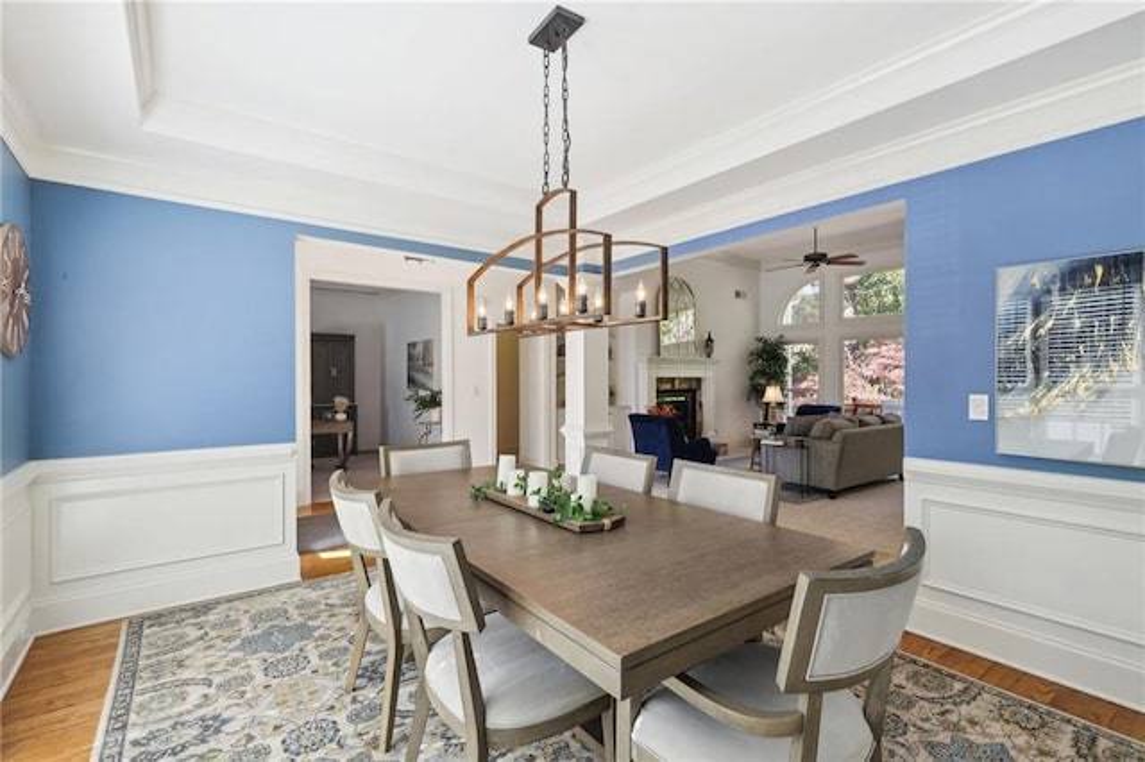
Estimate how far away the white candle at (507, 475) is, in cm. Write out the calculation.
Edge pixels: (508, 453), (504, 490)
True size ≈ 16.9 cm
Size in the image = √((508 − 504)² + (490 − 453)²) = 37 px
Focal length ≈ 540 px
Distance from the camera = focal length × true size ÷ size in the image = 540 × 16.9 ÷ 37 = 246.6 cm
